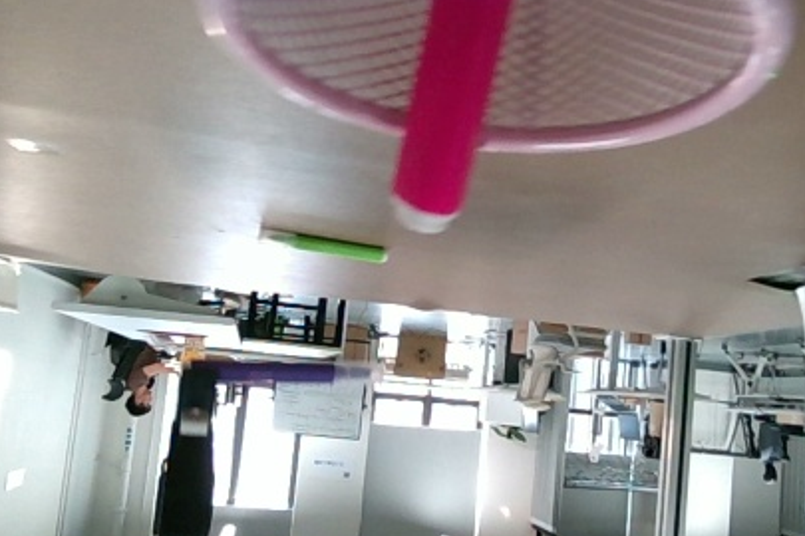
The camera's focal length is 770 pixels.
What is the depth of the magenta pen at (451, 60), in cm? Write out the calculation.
True size ≈ 1.5 cm
Opposite edges: (421, 53), (495, 71)
Size in pixels = √((495 − 421)² + (71 − 53)²) = 76 px
Depth = focal length × true size ÷ size in pixels = 770 × 1.5 ÷ 76 = 15.2 cm
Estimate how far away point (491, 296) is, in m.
1.024
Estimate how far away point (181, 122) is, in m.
0.450
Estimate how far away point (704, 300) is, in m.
0.909
